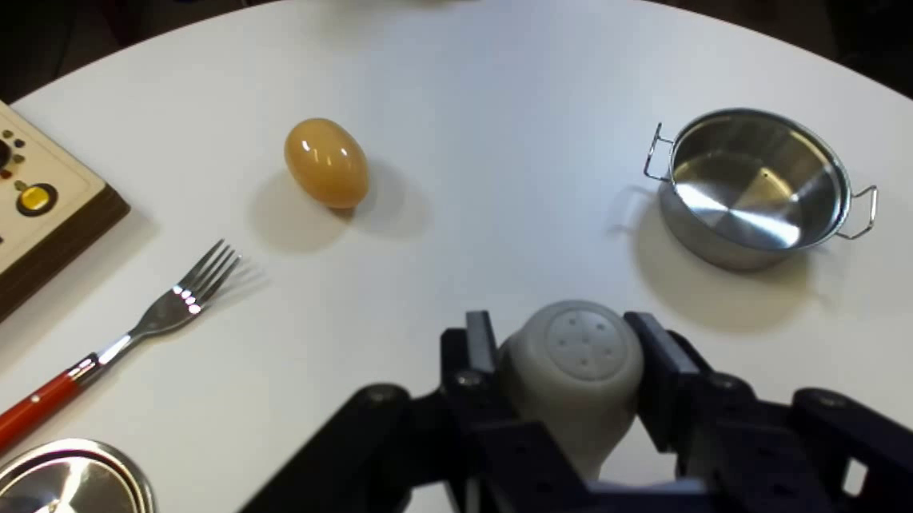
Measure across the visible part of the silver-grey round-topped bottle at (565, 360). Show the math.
Physical size: about 3.4 cm
Edges: (527, 321), (629, 426)
Size in pixels = sqrt((629 - 527)^2 + (426 - 321)^2) = 146 px
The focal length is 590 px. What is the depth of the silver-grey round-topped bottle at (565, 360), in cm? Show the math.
Depth = focal length * physical size / size in pixels = 590 * 3.4 / 146 = 13.7 cm
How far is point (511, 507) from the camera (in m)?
0.09
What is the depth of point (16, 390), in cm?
31.6
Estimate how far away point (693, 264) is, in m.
0.35
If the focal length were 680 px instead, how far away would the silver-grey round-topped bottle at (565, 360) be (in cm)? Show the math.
Depth = focal length * physical size / size in pixels = 680 * 3.4 / 146 = 15.8 cm
